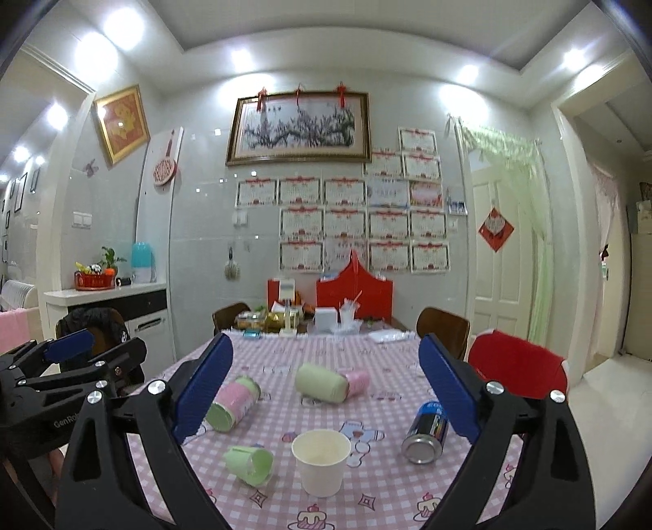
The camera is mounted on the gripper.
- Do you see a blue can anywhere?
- Yes
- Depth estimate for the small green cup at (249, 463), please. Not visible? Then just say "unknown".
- 240 mm
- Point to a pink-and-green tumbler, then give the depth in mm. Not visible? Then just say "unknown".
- (233, 403), 383 mm
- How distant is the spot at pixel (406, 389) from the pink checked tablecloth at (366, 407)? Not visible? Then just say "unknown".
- 124 mm
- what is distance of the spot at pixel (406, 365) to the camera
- 680 mm
